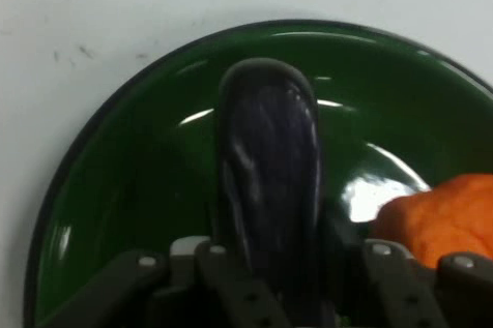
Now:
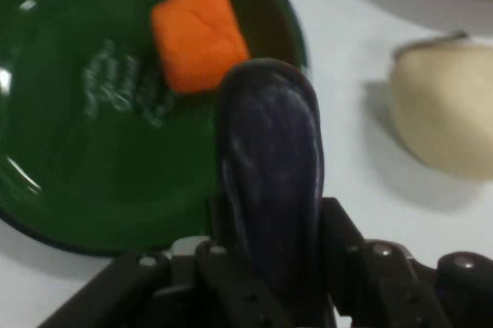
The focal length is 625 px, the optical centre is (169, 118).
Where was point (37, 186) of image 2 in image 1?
out of view
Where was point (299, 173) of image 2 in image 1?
moved
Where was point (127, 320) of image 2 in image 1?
on the gripper
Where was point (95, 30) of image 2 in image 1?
hidden
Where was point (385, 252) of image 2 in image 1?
on the gripper
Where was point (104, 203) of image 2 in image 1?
out of view
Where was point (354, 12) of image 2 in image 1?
out of view
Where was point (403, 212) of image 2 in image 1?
out of view
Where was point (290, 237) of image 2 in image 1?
moved
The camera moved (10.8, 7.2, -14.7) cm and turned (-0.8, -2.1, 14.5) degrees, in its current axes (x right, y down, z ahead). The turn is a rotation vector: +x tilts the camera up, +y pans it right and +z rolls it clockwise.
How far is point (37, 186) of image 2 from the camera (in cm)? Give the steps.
In image 1: out of view, so can't triangulate
Depth ≈ 38.5 cm
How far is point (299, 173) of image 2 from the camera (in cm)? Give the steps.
In image 1: it moved, so can't triangulate
Depth ≈ 16.8 cm
